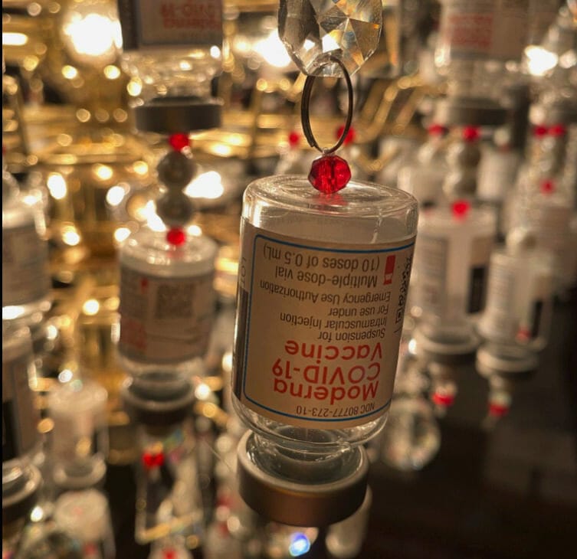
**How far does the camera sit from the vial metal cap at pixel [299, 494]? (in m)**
0.14 meters

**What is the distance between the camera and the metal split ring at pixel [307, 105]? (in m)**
0.14 meters

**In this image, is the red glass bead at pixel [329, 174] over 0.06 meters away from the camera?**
yep

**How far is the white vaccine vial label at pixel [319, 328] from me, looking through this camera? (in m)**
0.13 meters

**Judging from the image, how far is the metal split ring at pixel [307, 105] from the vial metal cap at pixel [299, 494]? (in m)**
0.06 meters

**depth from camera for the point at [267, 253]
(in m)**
0.13 meters

